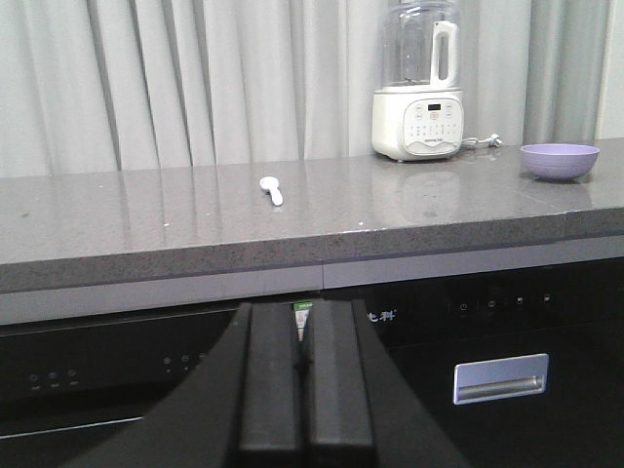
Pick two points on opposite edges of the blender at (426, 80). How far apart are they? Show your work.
Actual size ≈ 17.6 cm
Edge pixels: (384, 80), (458, 80)
Size in pixels = 458 − 384 = 74 px
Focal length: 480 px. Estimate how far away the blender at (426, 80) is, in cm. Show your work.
Distance from the camera = focal length × actual size / size in pixels = 480 × 17.6 / 74 = 114.2 cm
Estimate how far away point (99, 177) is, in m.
1.169
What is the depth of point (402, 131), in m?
1.130
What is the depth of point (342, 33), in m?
1.258
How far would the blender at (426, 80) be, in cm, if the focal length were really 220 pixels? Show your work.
Distance from the camera = focal length × actual size / size in pixels = 220 × 17.6 / 74 = 52.3 cm
